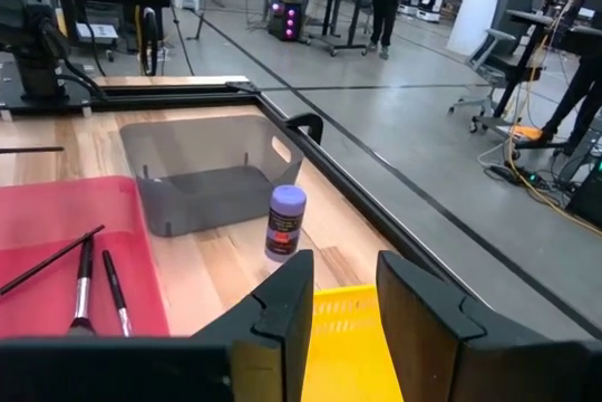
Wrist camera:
Query: Is the pixel column number of the thin paintbrush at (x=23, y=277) higher than that of the image's centre column?
Result: no
Query: After a horizontal flip of the picture, which one should I tell a viewer is the leftmost, the purple bottle at (x=288, y=201) or the thin paintbrush?
Result: the purple bottle
Query: A horizontal line sweeps up the photo from the bottom edge. Which of the thin paintbrush or the purple bottle at (x=288, y=201) does it touch first?
Result: the thin paintbrush
